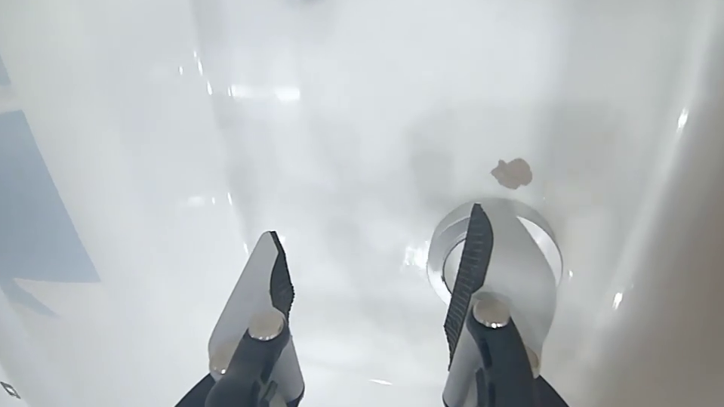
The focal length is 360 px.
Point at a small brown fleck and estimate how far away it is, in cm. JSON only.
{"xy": [513, 174], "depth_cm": 13.7}
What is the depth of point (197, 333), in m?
0.224
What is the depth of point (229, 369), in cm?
7.7
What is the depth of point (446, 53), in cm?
12.4
